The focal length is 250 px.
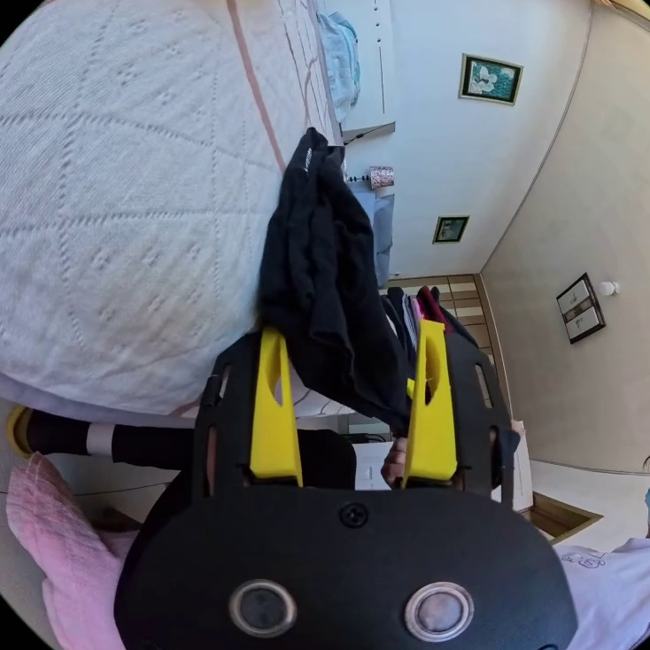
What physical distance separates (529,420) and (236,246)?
4.145 meters

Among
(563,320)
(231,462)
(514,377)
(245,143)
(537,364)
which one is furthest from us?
(514,377)

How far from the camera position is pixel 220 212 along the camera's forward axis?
9.9 centimetres

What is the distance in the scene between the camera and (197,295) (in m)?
0.100

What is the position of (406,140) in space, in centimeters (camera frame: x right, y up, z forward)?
(78.2, 186.4, 200.3)

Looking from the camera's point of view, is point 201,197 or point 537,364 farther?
point 537,364

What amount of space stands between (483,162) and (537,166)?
803 mm

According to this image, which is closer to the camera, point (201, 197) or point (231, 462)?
point (231, 462)

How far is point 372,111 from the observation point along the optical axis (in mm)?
1698

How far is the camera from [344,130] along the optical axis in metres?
1.831

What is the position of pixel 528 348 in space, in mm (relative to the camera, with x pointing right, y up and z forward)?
(2874, -342, 2781)

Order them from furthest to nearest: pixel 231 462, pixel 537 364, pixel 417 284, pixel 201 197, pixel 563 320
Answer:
pixel 417 284
pixel 537 364
pixel 563 320
pixel 201 197
pixel 231 462

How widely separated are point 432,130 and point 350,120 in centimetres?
85.3

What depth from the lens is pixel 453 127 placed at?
178.5cm

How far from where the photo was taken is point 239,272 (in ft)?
0.400

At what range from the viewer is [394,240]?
11.356 ft

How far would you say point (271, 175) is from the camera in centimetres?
14.0

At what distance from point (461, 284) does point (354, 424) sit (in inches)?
126.32

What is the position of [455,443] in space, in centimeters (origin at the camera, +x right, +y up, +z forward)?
(3.9, -3.6, 6.3)

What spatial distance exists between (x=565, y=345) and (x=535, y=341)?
2.053 ft

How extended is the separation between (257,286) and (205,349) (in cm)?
4.5

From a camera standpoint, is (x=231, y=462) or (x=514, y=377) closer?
(x=231, y=462)

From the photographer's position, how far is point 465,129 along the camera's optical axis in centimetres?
177.3
